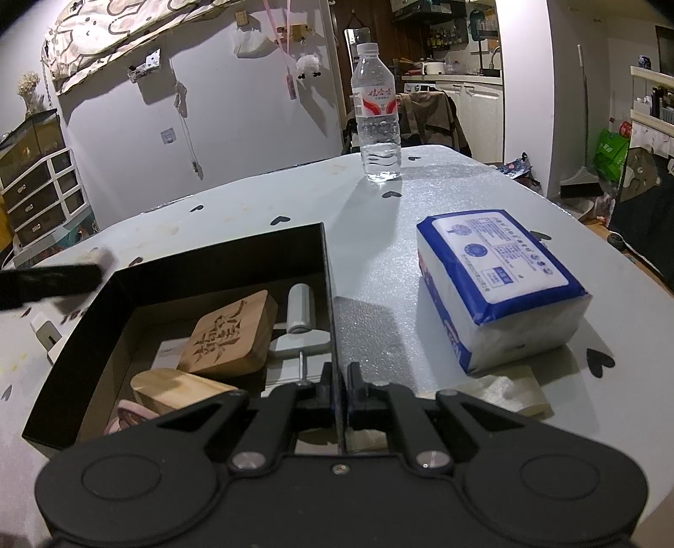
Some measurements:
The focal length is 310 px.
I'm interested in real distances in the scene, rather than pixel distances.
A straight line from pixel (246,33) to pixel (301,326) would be 114.4 cm long.
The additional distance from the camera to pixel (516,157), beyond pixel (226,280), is 125.2 cm.
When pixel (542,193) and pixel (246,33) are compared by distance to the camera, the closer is pixel (246,33).
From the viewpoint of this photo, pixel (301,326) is 20.2 cm away.
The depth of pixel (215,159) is 105.2 cm.
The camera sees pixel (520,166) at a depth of 141.6 cm.
